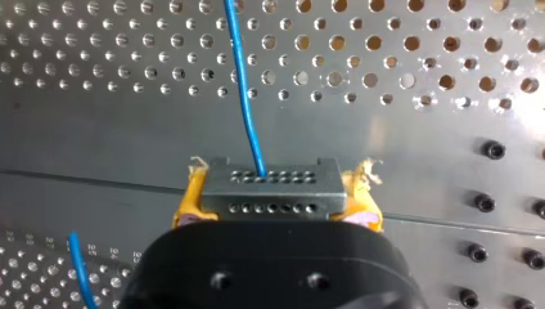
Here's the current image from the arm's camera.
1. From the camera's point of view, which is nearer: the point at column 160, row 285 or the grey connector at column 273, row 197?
Looks like the point at column 160, row 285.
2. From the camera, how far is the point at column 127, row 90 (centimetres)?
That's 26.2 centimetres.
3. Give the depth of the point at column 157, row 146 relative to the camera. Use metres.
The camera is 0.265 metres from the point at column 157, row 146.
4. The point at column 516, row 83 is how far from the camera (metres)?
That's 0.201 metres.
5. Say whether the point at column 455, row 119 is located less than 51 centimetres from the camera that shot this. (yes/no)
yes
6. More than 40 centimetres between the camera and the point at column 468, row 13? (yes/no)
no
